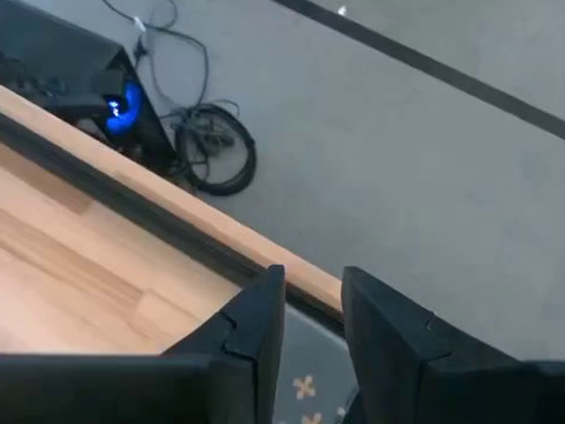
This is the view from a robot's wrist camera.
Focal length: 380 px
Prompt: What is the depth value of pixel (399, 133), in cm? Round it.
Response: Roughly 125cm.

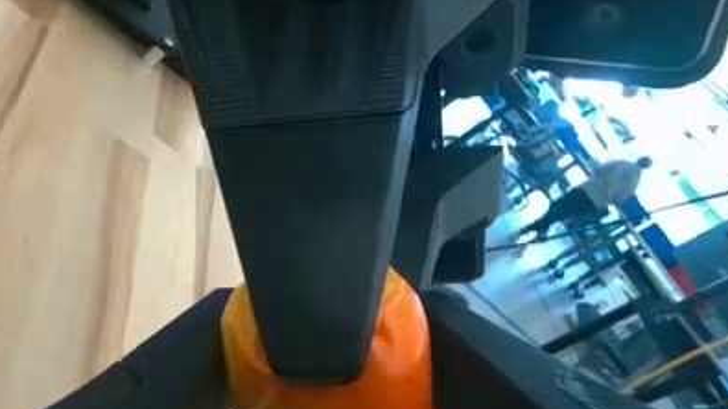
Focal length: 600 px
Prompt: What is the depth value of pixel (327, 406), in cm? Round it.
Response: Roughly 8cm.

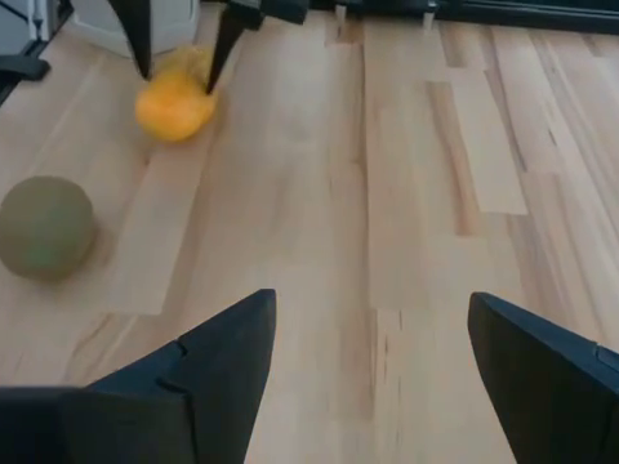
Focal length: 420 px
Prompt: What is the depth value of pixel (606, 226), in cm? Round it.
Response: Roughly 33cm.

